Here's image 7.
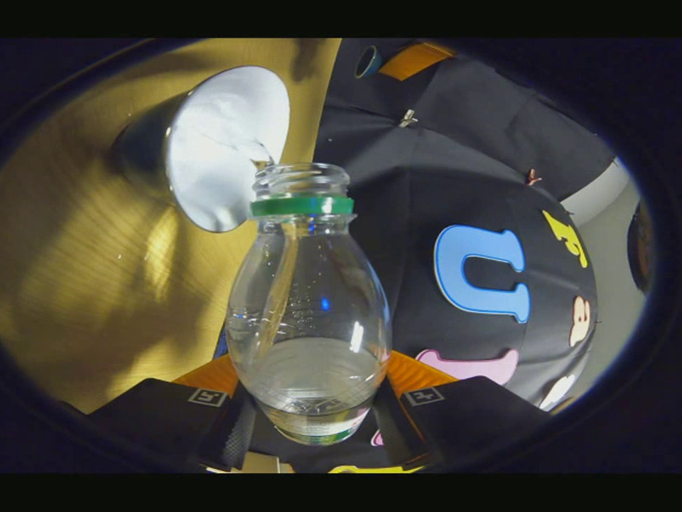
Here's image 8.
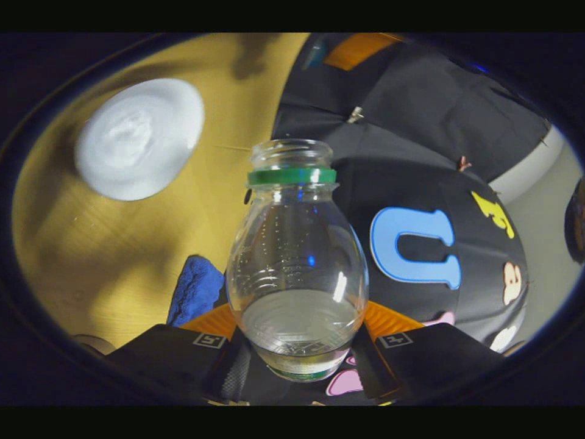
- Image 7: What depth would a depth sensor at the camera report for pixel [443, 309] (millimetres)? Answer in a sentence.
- The distance between the lens and pixel [443, 309] is 437 mm.
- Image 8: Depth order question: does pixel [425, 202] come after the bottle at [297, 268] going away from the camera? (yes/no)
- Yes.
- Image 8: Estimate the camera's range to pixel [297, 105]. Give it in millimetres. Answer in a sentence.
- Pixel [297, 105] is at a depth of 528 mm.
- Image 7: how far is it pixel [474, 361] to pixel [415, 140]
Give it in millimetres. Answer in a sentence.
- In the real scene, pixel [474, 361] and pixel [415, 140] are separated by 593 mm, point to point.
